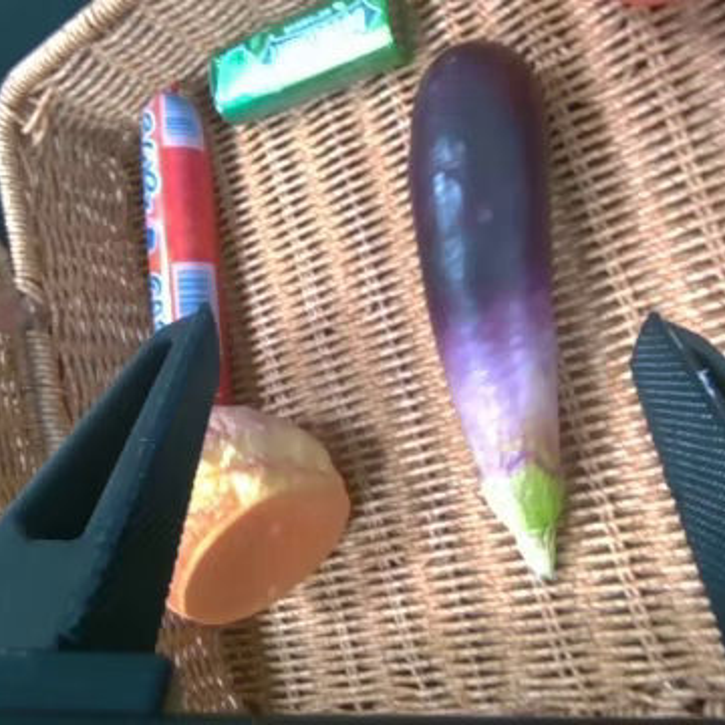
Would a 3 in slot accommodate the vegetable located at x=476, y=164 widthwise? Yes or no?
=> yes
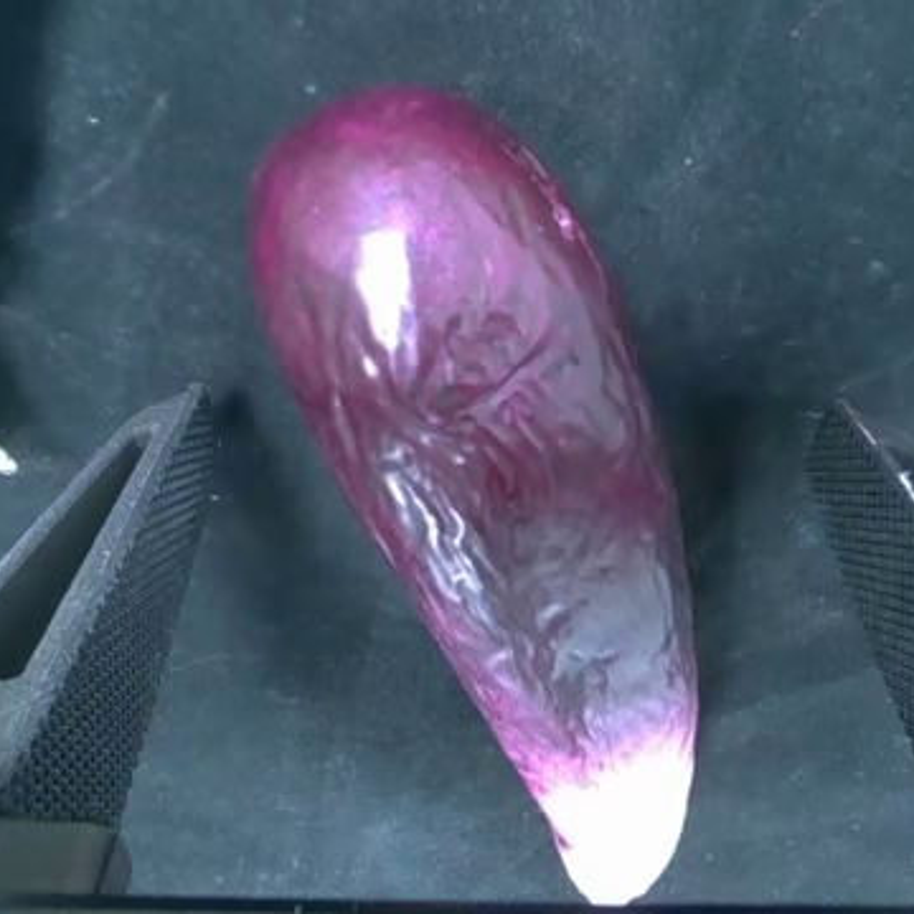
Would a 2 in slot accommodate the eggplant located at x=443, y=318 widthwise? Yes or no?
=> yes
